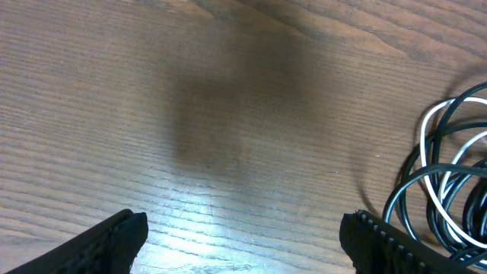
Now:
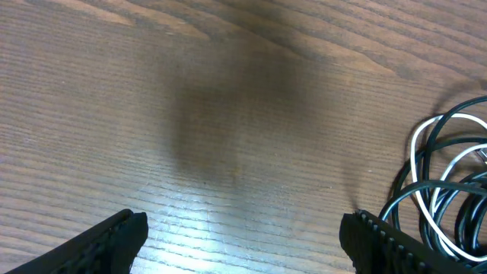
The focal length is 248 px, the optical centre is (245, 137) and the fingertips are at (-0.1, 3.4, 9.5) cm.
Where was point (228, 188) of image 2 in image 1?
[232, 172]
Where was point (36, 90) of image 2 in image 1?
[34, 70]
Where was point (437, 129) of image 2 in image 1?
[449, 113]
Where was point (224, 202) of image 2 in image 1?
[228, 186]
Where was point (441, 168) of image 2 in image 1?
[451, 154]
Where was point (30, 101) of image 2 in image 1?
[28, 81]
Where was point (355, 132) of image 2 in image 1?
[363, 115]
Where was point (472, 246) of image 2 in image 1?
[480, 233]
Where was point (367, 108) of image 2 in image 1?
[376, 91]
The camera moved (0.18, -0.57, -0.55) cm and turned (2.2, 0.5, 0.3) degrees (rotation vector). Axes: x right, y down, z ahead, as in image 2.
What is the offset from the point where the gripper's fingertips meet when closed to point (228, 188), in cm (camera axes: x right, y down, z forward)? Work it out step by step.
In image 1: (232, 172)
Lens distortion: small
Corrected for the turn = (232, 172) rotated by (-2.2, -0.5, -0.3) degrees = (230, 182)
Disparity in y = 182 − 188 = -6 px, too small to triangulate
Estimated depth ≈ 19.3 cm
Right of the camera = (x − centre x) × depth ÷ focal length = (228 − 245) × 19.3 ÷ 248 = -1.3 cm
Down from the camera = (y − centre y) × depth ÷ focal length = (188 − 137) × 19.3 ÷ 248 = 4.0 cm
Offset = (right, down, depth) − fingertips = (-1.3, 4.0, 19.3) − (-0.1, 3.4, 9.5) = (-1.2, 0.6, 9.8) cm
Would the fingertips close on that exact spot? no
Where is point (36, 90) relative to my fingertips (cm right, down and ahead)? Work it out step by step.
In image 1: (34, 70)
Lens distortion: small
Corrected for the turn = (34, 70) rotated by (-2.2, -0.5, -0.3) degrees = (32, 81)
Disparity in y = 81 − 90 = -9 px, too small to triangulate
Estimated depth ≈ 18.2 cm
Right of the camera ≈ -15.5 cm
Down from the camera ≈ -3.5 cm
Offset = (right, down, depth) − fingertips = (-15.5, -3.5, 18.2) − (-0.1, 3.4, 9.5) = (-15.4, -6.9, 8.7) cm
Would the fingertips close on that exact spot? no
